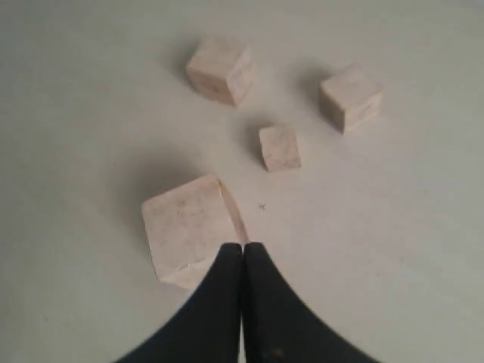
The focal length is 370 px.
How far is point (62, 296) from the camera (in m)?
0.44
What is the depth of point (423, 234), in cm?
36.4
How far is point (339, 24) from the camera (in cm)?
50.8
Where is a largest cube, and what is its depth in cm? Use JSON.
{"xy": [190, 238], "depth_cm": 32.7}
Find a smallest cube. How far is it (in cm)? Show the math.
Location: (280, 147)
Edge pixels: (274, 123), (283, 170)
Span in pixels = sqrt((283 - 274)**2 + (170 - 123)**2) = 48 px
True span ~ 5.4 cm
Depth = focal length * true span / span in pixels = 370 * 5.4 / 48 = 41.6 cm
